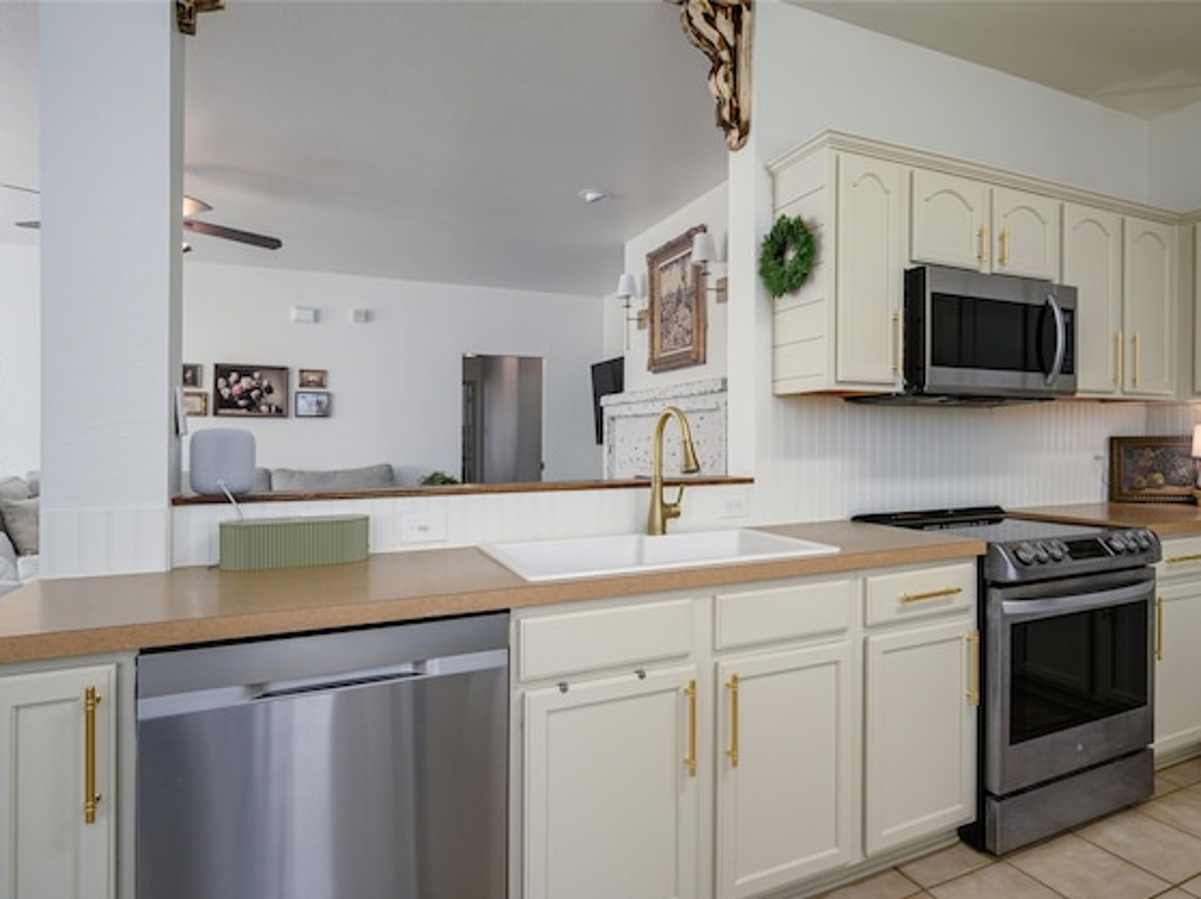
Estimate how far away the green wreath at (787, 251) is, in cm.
227.3
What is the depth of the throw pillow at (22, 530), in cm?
371.5
